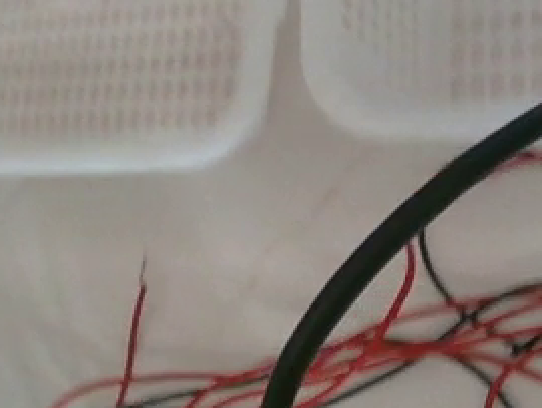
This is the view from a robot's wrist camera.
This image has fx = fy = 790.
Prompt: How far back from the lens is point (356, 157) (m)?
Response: 0.406

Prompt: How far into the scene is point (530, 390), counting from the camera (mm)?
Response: 358

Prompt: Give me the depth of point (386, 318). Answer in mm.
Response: 384

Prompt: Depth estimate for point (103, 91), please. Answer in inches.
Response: 18.0

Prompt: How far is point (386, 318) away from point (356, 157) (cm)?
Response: 8.3

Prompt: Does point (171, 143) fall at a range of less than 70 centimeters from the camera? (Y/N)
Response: Y

